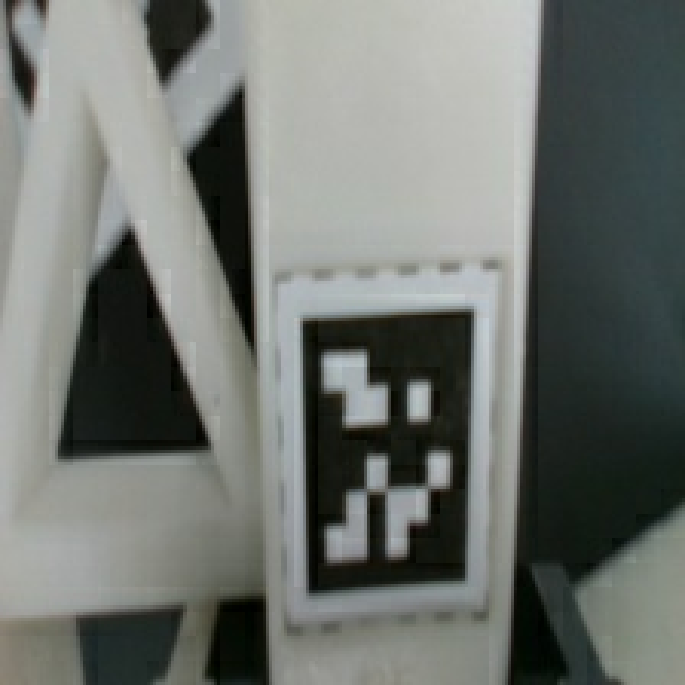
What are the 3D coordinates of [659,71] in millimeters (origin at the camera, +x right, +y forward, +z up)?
(95, 147, 46)

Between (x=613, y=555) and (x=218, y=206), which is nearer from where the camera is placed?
(x=218, y=206)

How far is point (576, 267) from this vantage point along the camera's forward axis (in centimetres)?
15.3

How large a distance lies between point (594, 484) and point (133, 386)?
0.489 feet

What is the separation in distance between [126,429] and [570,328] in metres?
0.139

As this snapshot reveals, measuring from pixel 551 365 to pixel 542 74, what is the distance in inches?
2.01

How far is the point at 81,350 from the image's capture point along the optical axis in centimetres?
14.0

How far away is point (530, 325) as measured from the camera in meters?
0.154

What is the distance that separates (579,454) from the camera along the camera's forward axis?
0.528ft

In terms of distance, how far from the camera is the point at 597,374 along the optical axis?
0.519 feet

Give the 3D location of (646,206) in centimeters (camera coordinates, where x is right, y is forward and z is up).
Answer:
(9.4, 15.3, 2.3)

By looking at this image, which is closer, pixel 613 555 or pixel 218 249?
pixel 218 249

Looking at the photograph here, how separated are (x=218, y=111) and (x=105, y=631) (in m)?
0.097

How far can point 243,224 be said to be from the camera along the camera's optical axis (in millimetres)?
141

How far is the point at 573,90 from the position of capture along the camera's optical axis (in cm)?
14.6

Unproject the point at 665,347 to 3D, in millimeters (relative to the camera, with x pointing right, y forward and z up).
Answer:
(105, 159, -2)

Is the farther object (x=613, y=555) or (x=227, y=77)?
(x=613, y=555)

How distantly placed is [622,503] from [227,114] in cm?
14.7

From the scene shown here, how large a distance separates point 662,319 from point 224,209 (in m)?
0.140

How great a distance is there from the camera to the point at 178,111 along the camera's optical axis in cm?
13.5

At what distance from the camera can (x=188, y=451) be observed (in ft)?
0.484
